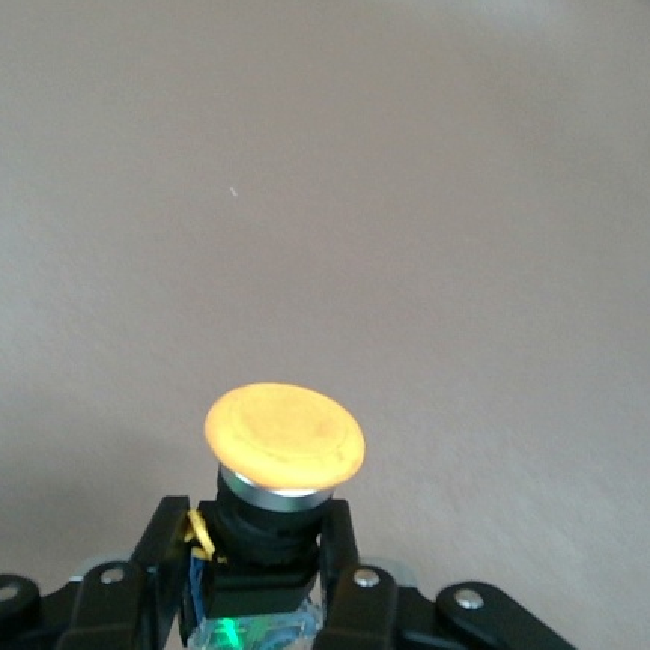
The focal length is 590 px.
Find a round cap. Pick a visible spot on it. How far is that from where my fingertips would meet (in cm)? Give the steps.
Where the fingertips would meet: at (253, 555), depth ~ 16.4 cm
Round cap: at (283, 437), depth ~ 13.6 cm
Forward = object depth - fingertip depth = 13.6 - 16.4 = -2.8 cm
Right of the fingertips ~ 0.9 cm
Down from the fingertips ~ -3.8 cm
Distance = sqrt(forward**2 + right**2 + down**2) = sqrt((-2.8)**2 + 0.9**2 + (-3.8)**2) = 4.8 cm
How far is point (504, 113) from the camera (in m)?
0.383
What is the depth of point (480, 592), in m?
0.109
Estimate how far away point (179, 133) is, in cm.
35.8
